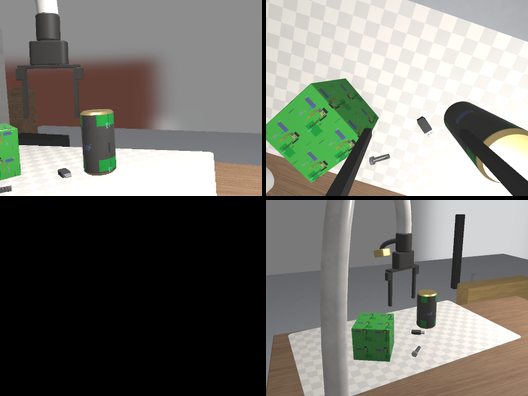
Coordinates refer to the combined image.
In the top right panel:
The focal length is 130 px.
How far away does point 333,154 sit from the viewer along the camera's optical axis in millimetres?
170

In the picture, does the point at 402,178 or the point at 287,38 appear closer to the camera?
the point at 287,38

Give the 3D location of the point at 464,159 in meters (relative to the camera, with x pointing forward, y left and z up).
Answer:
(0.269, -0.141, -0.128)

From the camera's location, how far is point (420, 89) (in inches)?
9.52

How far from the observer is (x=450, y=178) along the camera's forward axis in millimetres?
281

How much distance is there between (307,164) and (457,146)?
26.3 centimetres

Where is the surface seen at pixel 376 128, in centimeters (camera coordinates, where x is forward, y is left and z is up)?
(26.3, 4.2, -6.3)

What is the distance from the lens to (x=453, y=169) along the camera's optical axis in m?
0.276

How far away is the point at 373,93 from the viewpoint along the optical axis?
248 millimetres

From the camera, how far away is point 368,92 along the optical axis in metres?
0.248

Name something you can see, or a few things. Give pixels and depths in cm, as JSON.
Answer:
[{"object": "can", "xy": [492, 135], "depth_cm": 13.1}, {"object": "bolt", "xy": [378, 159], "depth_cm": 26.6}, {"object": "box", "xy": [320, 126], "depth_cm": 16.2}, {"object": "plug", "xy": [425, 126], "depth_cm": 24.8}]

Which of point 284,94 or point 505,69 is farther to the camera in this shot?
point 284,94

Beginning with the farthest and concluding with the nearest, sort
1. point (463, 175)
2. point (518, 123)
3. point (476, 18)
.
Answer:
point (476, 18) > point (463, 175) > point (518, 123)

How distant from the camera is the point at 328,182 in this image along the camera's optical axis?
30.1 cm

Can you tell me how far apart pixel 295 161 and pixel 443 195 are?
0.998 feet

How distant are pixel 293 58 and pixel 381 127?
21.2 centimetres

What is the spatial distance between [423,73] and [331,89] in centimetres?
15.5

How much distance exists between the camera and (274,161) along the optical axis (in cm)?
29.6
